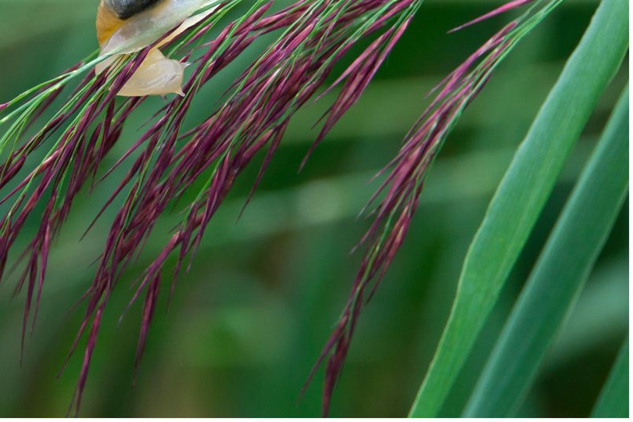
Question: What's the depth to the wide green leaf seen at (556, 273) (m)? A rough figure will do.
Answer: 0.15

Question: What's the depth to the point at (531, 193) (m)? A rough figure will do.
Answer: 0.15

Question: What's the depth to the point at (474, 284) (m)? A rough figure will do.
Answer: 0.15

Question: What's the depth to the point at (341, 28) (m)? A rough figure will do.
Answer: 0.15

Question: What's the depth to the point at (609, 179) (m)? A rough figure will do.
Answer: 0.15

